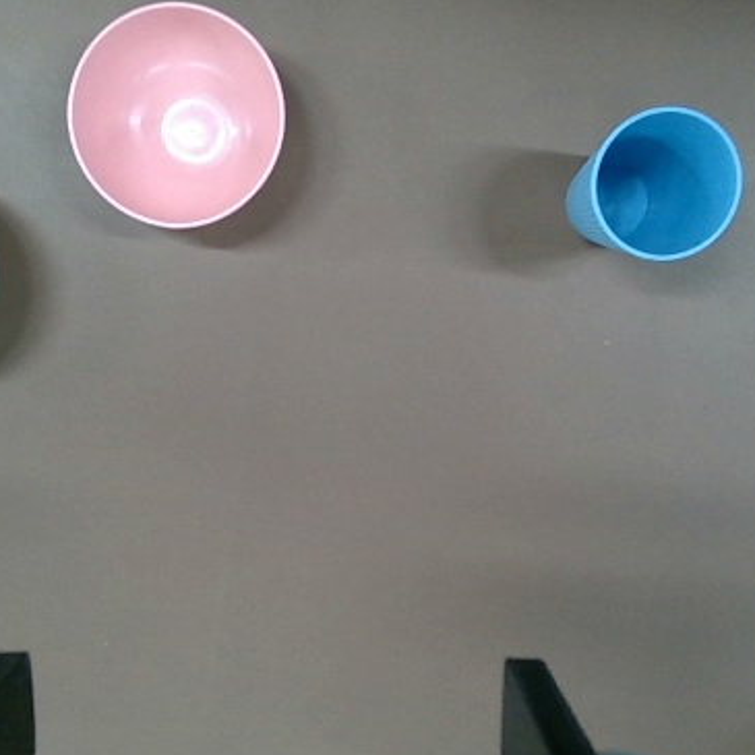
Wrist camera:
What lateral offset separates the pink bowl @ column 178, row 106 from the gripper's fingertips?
Left: 83 millimeters
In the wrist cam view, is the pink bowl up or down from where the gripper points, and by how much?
Up: 199 millimeters
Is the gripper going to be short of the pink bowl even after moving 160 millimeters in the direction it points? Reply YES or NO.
YES
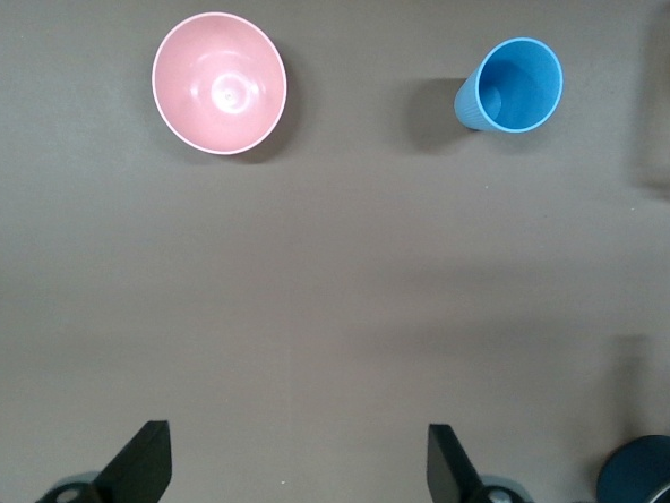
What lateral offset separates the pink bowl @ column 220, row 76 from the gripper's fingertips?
Left: 107 millimeters
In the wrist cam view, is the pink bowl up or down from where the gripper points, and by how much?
Up: 235 millimeters
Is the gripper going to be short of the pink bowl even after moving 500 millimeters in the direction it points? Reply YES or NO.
NO
